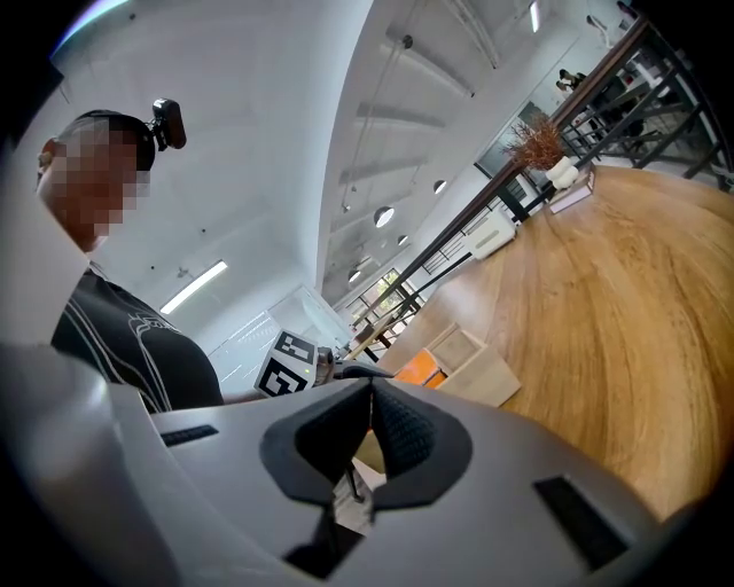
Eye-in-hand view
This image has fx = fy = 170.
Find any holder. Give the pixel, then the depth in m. (483,360), 0.16 meters
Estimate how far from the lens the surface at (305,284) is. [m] ~3.75 meters
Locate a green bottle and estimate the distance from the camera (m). no green bottle in this image
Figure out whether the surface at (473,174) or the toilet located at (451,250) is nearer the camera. can't see any toilet
